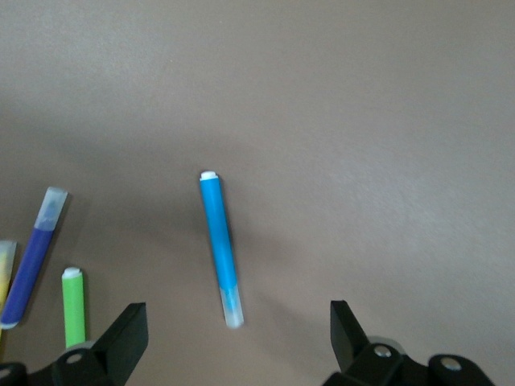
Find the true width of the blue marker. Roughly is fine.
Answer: 16 mm.
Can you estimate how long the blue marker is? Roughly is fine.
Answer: 136 mm.
